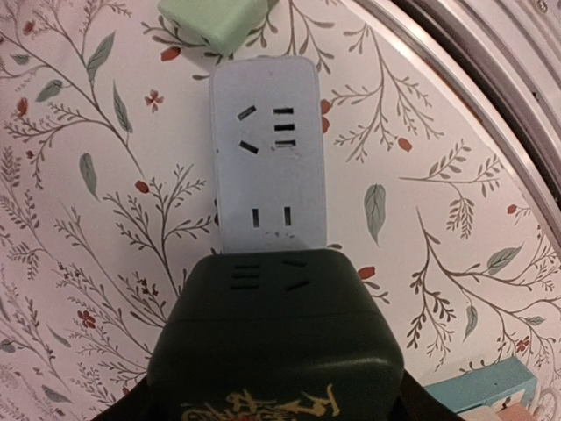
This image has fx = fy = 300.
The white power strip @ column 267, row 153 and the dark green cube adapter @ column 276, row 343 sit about 3.0in from each other.
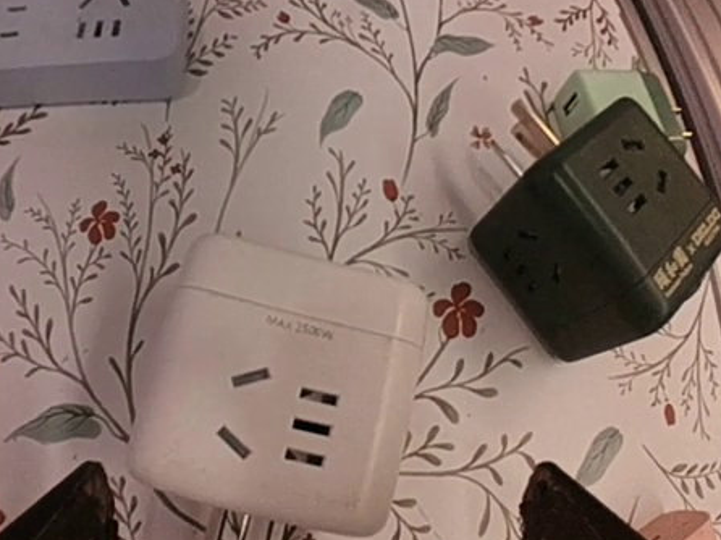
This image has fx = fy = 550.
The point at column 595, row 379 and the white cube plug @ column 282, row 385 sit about 4.9in from each other.
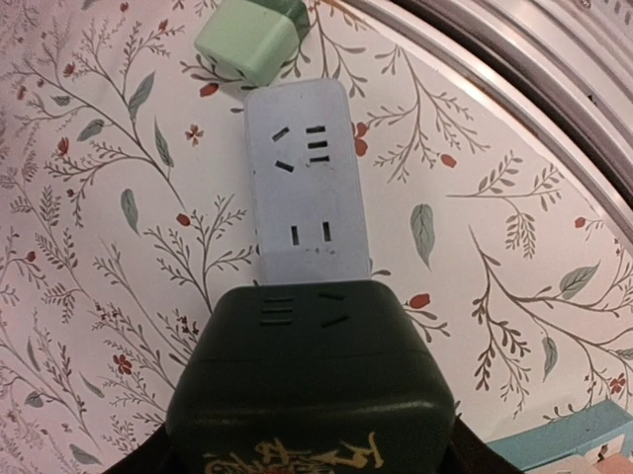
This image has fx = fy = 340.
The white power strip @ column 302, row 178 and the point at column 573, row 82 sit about 6.8in from each other.
